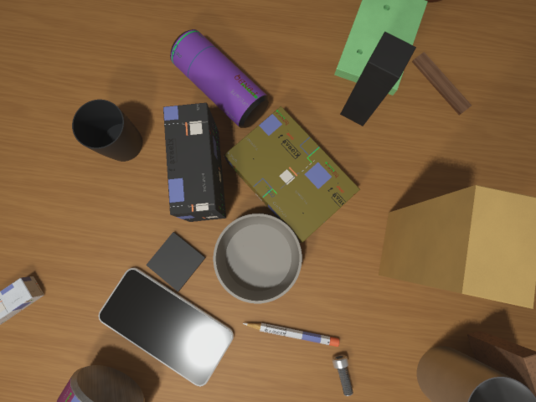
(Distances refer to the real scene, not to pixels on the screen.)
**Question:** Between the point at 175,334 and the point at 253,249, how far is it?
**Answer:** 0.138 m

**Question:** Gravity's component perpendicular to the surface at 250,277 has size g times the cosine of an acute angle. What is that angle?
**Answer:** 0°

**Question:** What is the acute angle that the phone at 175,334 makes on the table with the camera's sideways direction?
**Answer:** 32°

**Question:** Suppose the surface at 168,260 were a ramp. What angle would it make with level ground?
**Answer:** 0°

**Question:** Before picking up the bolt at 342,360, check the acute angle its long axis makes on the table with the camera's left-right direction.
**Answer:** 76°

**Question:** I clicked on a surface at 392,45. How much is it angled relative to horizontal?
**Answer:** 0°

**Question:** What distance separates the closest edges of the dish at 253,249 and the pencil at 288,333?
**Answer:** 0.033 m

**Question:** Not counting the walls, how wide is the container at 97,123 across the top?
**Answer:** 0.056 m

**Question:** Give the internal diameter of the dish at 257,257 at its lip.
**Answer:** 0.096 m

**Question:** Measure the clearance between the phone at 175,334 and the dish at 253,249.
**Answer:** 0.044 m

